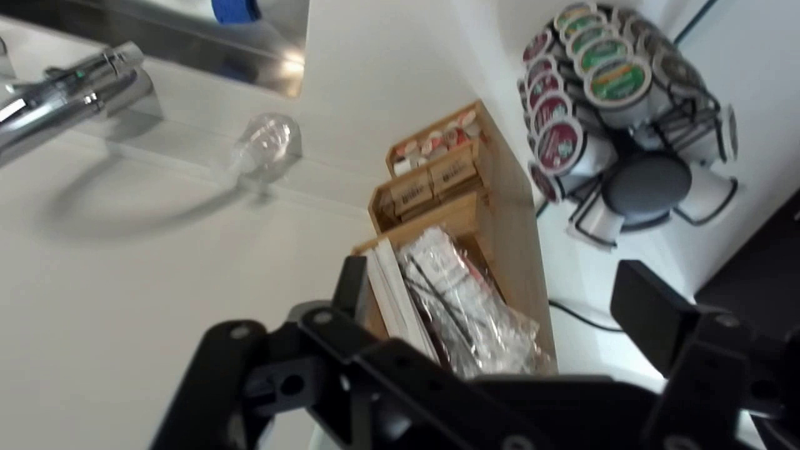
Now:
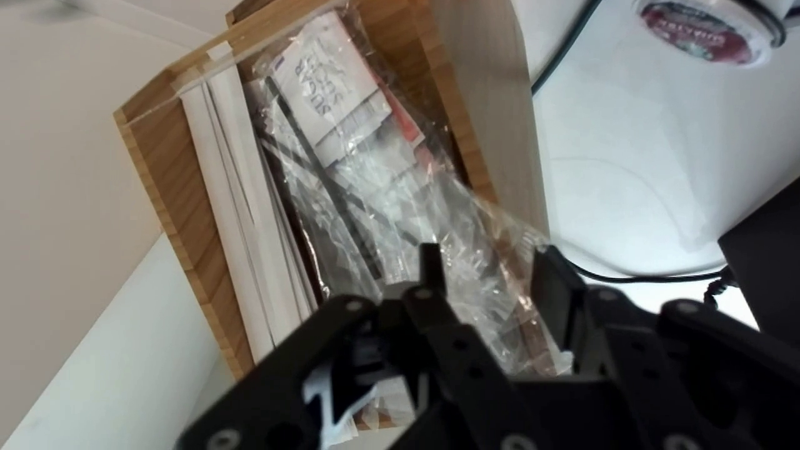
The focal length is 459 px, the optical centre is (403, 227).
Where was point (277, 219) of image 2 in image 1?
[416, 317]
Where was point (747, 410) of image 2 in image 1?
on the gripper
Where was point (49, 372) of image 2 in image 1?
hidden
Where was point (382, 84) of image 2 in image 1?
[463, 257]
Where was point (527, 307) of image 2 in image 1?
[536, 350]
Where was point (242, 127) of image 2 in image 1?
[396, 274]
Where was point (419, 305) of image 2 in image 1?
on the gripper
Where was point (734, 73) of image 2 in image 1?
hidden
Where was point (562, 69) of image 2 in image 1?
hidden
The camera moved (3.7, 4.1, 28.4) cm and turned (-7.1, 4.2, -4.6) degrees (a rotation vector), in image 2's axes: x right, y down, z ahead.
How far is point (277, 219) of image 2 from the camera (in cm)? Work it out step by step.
Same point in image 1: (416, 317)
Lens distortion: small
Corrected for the turn = (416, 317) rotated by (7.1, -4.2, 4.6) degrees = (378, 259)
Shift in x = 378 - 277 = 101 px
Pixels from centre = 378 - 403 = -25 px
Depth = (focal length × move right - pixels from centre × move ahead) / shift = (459 × 3.7 - (-25) × 28.4) / 101 = (1698.3 - (-710)) / 101 = 2408.3 / 101 = 23.8 cm
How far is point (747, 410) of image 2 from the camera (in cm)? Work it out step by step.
Same point in image 1: it moves with the camera, so can't triangulate
Estimated depth ≈ 10.4 cm
